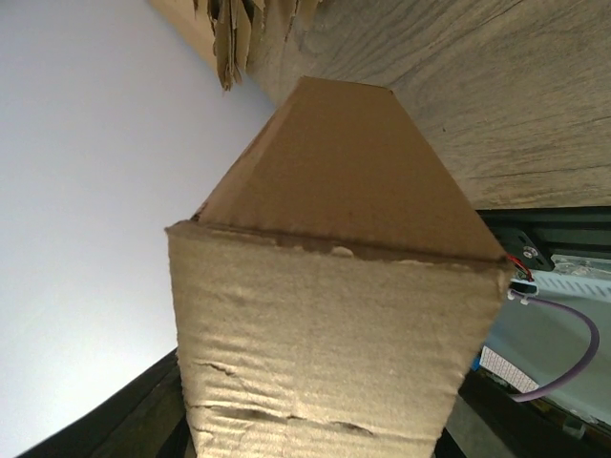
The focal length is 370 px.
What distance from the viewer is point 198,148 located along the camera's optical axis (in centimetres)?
69.5

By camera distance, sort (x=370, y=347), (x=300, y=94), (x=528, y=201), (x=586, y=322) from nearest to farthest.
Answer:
(x=370, y=347) < (x=300, y=94) < (x=528, y=201) < (x=586, y=322)

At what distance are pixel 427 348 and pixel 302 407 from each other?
0.027 m

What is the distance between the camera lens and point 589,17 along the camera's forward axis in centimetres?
21.3

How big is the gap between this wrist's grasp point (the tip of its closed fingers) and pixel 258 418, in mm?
25

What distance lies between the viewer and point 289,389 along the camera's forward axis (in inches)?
2.72

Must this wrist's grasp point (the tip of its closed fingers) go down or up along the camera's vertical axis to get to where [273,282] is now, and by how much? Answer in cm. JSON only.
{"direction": "up", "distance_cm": 2.6}

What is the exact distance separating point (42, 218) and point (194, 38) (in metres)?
0.398

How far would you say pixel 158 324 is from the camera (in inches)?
26.62

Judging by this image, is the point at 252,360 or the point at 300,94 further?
the point at 300,94

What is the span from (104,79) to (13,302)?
1.344 ft

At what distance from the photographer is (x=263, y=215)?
0.061 metres

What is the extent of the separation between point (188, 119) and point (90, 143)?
0.173 metres

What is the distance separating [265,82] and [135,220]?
33.5cm

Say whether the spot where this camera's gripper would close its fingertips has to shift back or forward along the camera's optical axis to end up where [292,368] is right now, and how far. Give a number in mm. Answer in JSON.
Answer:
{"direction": "back", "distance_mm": 29}

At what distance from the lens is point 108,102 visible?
2.138 feet

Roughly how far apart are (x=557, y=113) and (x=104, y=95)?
0.674 meters

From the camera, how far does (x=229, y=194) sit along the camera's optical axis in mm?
67

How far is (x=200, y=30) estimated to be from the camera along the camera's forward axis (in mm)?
569

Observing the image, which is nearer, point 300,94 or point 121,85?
point 300,94

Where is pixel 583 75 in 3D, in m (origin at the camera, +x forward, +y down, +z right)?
(0.239, -0.099, 0.182)

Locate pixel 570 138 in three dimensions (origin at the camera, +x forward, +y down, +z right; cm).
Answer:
(28.0, -6.9, 20.3)

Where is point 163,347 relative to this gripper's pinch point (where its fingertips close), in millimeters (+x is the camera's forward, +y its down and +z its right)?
(583, 183, -258)

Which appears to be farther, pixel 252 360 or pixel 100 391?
pixel 100 391

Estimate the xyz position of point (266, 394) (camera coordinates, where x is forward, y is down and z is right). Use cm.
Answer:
(7.0, 3.1, -0.7)

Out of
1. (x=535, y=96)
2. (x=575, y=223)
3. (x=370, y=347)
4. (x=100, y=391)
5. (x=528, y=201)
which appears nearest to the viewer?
(x=370, y=347)

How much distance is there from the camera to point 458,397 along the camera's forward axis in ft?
0.220
